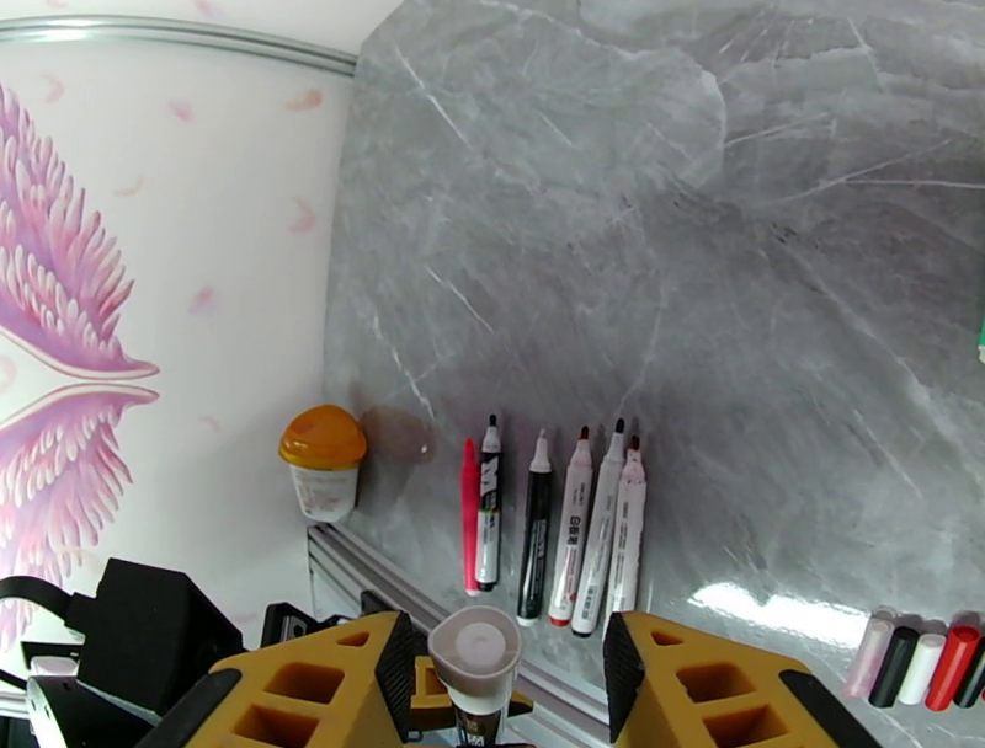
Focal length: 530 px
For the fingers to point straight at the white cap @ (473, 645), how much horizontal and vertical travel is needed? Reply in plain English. To face the white cap @ (473, 645) head-on, the hand should translate 0.3 in left and 0.2 in down.
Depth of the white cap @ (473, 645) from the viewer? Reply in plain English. In camera coordinates, the white cap @ (473, 645) has a depth of 3.6 in.
